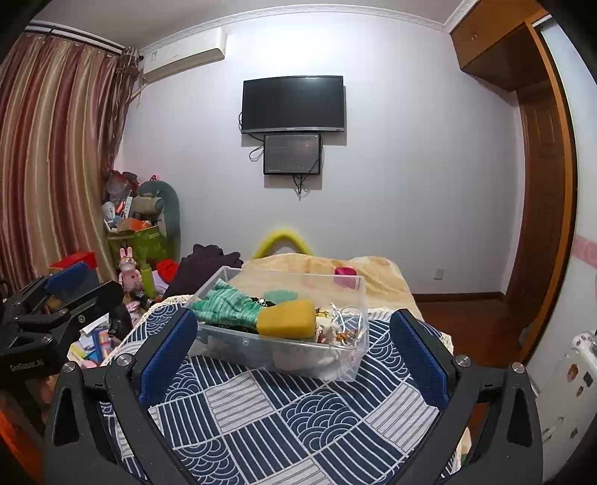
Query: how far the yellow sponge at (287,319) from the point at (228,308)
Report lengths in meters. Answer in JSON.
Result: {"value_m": 0.09}
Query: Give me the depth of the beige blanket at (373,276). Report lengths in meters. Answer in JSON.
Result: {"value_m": 0.85}
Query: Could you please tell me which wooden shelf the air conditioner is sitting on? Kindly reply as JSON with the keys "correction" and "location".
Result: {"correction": "The air conditioner is not sitting on a wooden shelf.", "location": "mounted high on the wall, near the curtains"}
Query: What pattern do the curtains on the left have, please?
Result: Vertical stripes
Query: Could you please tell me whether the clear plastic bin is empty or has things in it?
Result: The clear plastic bin has several items in it.
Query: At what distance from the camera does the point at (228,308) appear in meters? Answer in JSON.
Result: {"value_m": 0.29}
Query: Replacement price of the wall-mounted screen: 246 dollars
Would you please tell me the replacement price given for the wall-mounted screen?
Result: 246 dollars
